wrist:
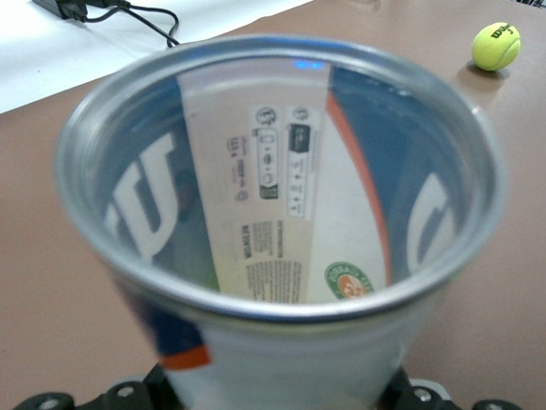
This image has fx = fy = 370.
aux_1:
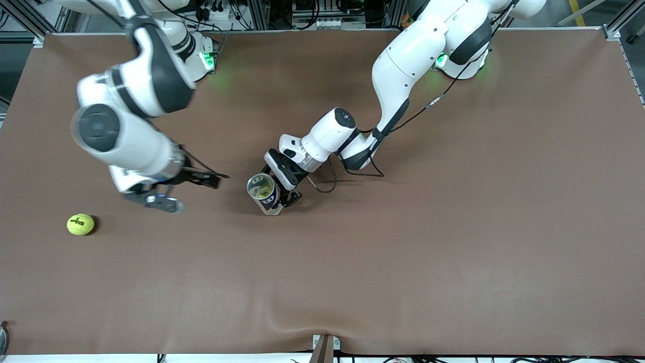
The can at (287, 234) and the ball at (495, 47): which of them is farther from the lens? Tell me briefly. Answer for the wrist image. The ball is further away.
